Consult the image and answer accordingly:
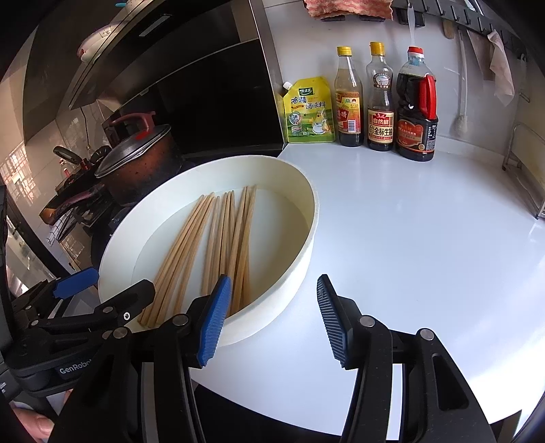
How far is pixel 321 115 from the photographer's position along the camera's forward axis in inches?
17.96

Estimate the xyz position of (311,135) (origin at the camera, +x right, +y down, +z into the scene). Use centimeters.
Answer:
(9.7, -24.9, 49.2)

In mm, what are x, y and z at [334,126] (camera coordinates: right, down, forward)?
(154, -271, 471)

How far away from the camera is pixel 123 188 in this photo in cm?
31.8

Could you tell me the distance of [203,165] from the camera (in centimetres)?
32.9

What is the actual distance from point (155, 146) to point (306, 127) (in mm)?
361

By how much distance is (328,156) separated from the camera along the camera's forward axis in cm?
43.7

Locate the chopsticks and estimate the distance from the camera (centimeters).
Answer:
(221, 239), 27.3 centimeters

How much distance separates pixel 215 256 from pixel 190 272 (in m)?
0.038

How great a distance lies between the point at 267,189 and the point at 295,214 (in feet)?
0.247

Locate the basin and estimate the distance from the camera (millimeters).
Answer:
[300, 259], 154 millimeters

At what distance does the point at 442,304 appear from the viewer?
0.547 feet

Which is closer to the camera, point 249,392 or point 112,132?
point 249,392

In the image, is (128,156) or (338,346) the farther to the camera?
(128,156)

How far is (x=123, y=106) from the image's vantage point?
0.557 metres

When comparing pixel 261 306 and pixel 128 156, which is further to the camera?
pixel 128 156

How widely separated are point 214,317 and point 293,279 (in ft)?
0.295

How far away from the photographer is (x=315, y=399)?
0.459ft

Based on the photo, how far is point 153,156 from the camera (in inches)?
12.60
